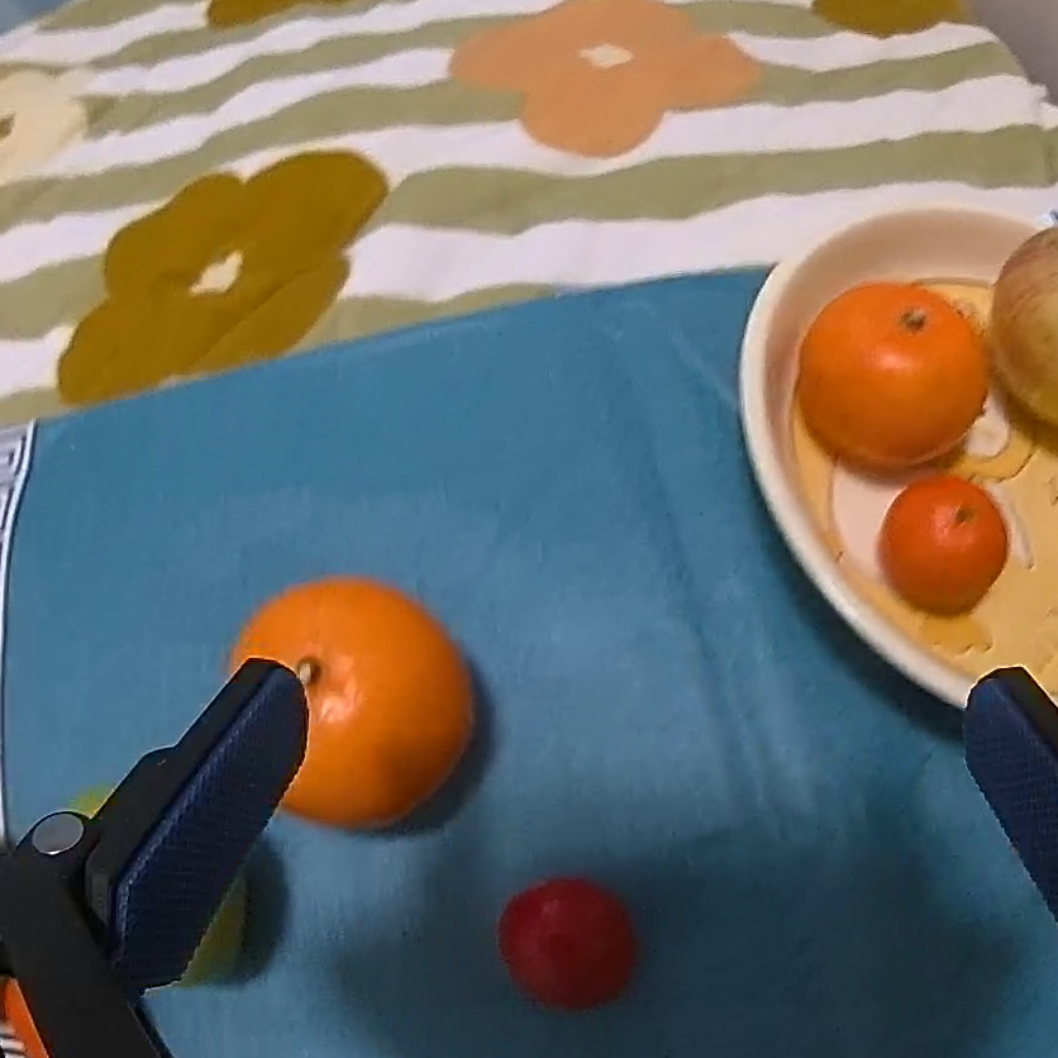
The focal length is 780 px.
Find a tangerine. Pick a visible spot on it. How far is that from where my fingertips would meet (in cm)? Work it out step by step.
Where the fingertips would meet: pixel (639, 649), depth ≈ 13.1 cm
Tangerine: pixel (894, 370), depth ≈ 20.5 cm
Forward = object depth − fingertip depth = 20.5 − 13.1 = 7.4 cm
Right of the fingertips ≈ 7.0 cm
Down from the fingertips ≈ -5.6 cm
Straight-line distance = √(forward² + right² + down²) = √(7.4² + 7.0² + (-5.6)²) = 11.6 cm
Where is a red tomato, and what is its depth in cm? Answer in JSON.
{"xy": [563, 935], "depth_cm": 14.3}
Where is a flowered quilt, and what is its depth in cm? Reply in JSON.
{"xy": [338, 130], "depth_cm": 60.0}
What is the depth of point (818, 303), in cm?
24.9
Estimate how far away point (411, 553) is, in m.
0.218
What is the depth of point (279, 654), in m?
0.152
